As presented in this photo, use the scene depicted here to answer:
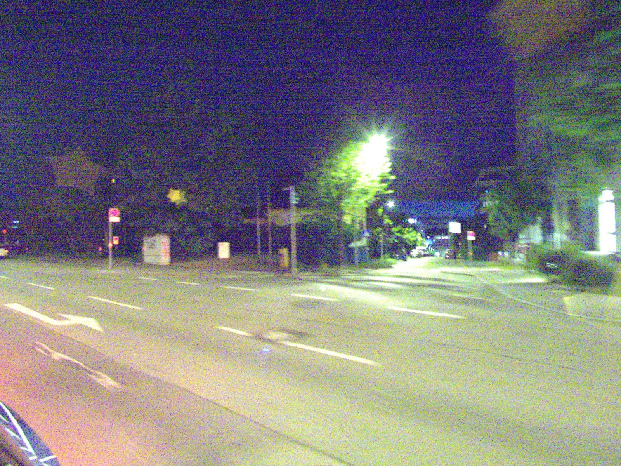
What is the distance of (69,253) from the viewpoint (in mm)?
35071

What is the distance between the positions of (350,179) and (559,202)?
60.9 feet

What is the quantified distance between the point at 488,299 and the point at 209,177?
695 inches

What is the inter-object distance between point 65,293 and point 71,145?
89.4 feet

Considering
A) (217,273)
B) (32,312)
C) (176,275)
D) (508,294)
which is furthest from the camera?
(217,273)

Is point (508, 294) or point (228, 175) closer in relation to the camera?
point (508, 294)

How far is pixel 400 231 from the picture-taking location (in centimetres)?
7385

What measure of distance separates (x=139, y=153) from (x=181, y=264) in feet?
22.1

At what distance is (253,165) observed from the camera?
24976mm

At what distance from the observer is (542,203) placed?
2527 centimetres

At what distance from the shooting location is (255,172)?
79.1 feet

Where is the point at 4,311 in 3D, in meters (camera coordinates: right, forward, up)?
(-6.11, 7.96, -1.53)

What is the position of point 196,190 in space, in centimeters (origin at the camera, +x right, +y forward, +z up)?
(-648, 2227, 235)

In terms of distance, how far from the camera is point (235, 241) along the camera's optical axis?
3620 cm

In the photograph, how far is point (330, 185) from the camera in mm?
23854

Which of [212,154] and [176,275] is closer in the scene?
[176,275]

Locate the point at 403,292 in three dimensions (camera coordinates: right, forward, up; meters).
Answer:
(2.42, 9.99, -1.50)

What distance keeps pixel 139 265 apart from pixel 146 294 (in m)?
12.6

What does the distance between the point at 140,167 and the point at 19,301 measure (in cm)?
1243

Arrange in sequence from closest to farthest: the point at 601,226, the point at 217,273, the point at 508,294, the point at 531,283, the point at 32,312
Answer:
the point at 32,312, the point at 508,294, the point at 531,283, the point at 217,273, the point at 601,226

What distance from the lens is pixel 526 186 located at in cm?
2505

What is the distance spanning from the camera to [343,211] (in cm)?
2280
